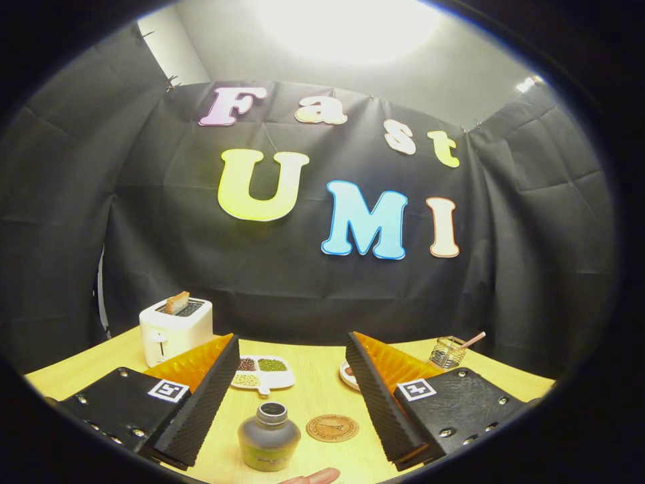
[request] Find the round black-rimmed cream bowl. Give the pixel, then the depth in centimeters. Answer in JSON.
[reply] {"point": null, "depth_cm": null}
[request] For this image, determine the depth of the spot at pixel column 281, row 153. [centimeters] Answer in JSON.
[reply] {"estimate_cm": 73.4}
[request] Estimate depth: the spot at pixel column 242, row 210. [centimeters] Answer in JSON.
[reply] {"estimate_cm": 66.1}
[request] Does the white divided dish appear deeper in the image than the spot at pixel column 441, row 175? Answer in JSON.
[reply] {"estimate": false}
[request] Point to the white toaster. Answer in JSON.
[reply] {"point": [174, 331]}
